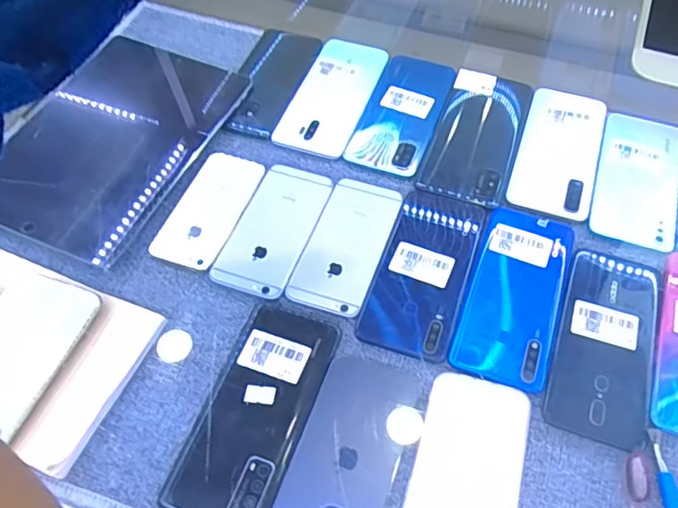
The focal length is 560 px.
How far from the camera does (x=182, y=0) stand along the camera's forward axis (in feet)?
2.809

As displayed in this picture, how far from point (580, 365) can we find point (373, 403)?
164 millimetres

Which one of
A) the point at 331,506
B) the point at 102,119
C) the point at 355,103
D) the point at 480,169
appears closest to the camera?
the point at 331,506

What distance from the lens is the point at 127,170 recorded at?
871 mm

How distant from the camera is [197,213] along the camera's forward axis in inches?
20.37

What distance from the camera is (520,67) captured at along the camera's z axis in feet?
1.935

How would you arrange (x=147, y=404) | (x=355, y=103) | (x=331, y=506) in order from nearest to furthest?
(x=331, y=506) → (x=147, y=404) → (x=355, y=103)

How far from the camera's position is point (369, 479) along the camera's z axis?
0.385m

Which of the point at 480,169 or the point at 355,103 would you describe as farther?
the point at 355,103

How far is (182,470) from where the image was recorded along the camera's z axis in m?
0.398

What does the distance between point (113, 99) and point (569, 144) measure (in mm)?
570

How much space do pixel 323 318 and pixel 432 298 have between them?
0.299ft

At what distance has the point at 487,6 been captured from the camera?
65.8 centimetres

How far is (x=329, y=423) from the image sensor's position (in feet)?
1.332

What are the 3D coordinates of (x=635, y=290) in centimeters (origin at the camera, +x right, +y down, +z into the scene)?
(24.5, 3.0, 44.3)

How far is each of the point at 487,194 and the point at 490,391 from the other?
0.187 meters

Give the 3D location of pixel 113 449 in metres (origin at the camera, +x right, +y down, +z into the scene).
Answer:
(-0.160, 0.140, 0.412)

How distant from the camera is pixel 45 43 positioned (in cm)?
20.6

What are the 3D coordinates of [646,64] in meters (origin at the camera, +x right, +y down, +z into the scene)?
(0.113, -0.070, 0.197)

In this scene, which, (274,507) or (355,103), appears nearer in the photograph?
(274,507)

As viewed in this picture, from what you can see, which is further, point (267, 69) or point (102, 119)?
point (102, 119)

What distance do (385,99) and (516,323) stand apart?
27.4 cm

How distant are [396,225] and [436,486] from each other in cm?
21.9
